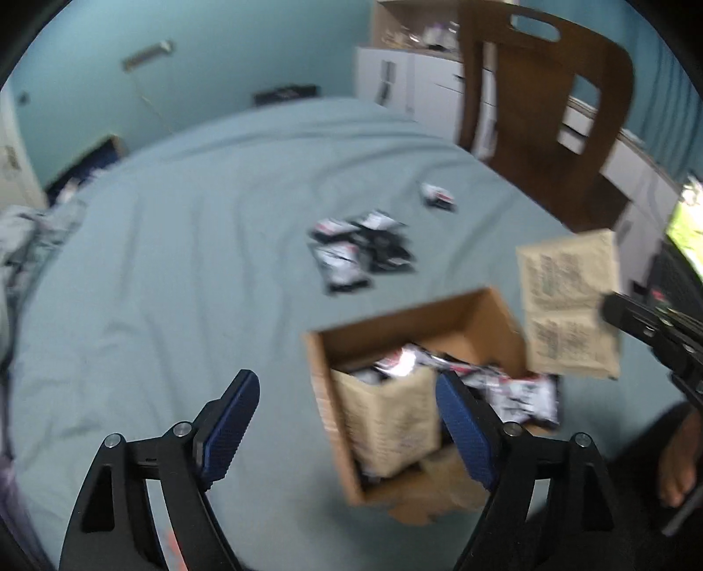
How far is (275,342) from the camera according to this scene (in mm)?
275

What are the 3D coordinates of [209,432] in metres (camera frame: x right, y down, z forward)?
(-0.043, 0.041, 0.069)

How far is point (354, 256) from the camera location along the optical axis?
0.320m

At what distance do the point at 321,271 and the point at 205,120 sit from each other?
1.671m

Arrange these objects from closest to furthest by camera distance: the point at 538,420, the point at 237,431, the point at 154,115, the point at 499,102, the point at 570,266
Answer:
1. the point at 237,431
2. the point at 570,266
3. the point at 538,420
4. the point at 499,102
5. the point at 154,115

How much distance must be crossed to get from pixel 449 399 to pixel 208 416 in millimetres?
91

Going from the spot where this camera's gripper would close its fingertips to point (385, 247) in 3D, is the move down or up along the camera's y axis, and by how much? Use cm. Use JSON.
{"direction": "up", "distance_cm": 10.0}

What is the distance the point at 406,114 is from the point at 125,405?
1.704 m

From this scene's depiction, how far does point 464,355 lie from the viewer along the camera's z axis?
274 mm

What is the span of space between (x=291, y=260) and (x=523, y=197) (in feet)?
1.628

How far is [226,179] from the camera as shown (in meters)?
0.455

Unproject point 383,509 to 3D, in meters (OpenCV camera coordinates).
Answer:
(0.030, 0.184, 0.186)

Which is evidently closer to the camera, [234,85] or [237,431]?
[237,431]

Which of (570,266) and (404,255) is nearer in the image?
(570,266)

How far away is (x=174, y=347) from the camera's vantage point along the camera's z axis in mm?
260

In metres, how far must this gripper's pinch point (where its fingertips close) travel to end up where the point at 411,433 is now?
0.087

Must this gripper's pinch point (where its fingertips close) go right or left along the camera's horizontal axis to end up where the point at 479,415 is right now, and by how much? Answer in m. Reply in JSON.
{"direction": "right", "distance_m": 0.045}

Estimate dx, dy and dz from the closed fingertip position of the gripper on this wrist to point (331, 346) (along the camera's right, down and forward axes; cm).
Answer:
(-1.5, 0.7, 11.1)

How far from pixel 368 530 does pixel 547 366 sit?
0.202 m

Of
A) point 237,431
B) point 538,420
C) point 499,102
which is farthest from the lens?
point 499,102

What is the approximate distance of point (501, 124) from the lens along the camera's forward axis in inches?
18.66

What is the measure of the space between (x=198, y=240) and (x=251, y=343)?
0.200m

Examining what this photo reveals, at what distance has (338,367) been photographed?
0.265 meters

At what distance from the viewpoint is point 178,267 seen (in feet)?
1.069

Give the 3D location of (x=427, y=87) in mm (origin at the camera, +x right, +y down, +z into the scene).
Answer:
(410, -1111, 1046)

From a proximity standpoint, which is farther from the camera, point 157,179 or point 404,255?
point 157,179

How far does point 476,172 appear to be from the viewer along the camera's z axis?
50.5 centimetres
